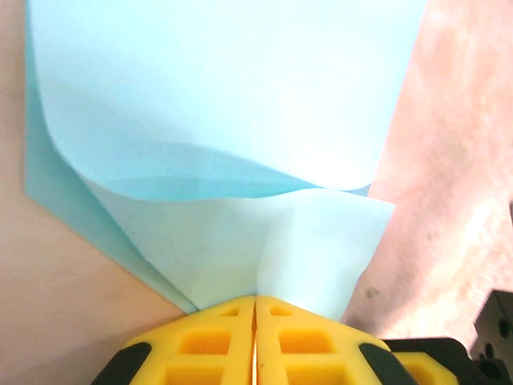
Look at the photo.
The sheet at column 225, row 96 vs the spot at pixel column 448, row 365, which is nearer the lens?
the sheet at column 225, row 96

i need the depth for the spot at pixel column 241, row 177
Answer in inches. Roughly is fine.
~3 in

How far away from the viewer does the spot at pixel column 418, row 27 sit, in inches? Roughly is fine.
~4 in

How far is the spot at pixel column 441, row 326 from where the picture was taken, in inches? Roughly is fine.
~9 in

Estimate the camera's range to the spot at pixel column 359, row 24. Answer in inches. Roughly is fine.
~3 in

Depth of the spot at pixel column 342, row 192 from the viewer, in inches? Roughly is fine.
~4 in

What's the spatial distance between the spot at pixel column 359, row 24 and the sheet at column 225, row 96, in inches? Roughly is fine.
~2 in

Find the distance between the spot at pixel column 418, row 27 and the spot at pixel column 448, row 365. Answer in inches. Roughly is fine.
~4 in

